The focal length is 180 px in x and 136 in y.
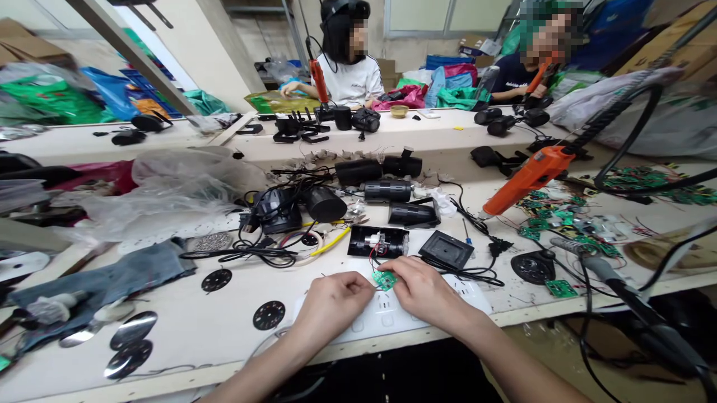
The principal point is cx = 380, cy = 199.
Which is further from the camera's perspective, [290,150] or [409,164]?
[290,150]

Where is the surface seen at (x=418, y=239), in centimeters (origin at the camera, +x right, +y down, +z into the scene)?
(7.9, 11.1, 37.4)

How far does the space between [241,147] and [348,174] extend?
538mm

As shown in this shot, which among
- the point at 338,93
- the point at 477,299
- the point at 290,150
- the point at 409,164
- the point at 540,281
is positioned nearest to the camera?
the point at 477,299

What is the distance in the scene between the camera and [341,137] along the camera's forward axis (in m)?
0.747

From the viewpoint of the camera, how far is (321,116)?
2.686 ft

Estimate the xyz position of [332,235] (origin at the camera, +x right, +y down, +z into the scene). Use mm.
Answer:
(-108, 103, 387)

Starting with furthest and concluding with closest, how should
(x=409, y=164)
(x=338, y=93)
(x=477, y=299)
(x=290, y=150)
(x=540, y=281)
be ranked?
(x=338, y=93) → (x=290, y=150) → (x=409, y=164) → (x=540, y=281) → (x=477, y=299)

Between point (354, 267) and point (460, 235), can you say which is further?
point (460, 235)

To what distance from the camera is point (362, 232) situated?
0.334 meters

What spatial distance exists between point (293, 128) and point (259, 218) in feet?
2.093

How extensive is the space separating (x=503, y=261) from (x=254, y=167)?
0.659 meters

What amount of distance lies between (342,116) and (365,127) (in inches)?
4.79

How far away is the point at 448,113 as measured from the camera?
98.5 cm

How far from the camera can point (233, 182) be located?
18.46 inches

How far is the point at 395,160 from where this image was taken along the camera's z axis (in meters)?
0.493

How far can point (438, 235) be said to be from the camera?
35.1cm

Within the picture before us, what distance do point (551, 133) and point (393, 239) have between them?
1.011m

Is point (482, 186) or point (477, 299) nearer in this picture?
point (477, 299)

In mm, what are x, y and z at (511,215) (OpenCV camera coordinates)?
(316, 52, 430)

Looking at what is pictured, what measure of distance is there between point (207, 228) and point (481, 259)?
58.1cm

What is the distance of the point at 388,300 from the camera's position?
0.271 metres

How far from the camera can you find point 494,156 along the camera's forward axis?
0.602 metres
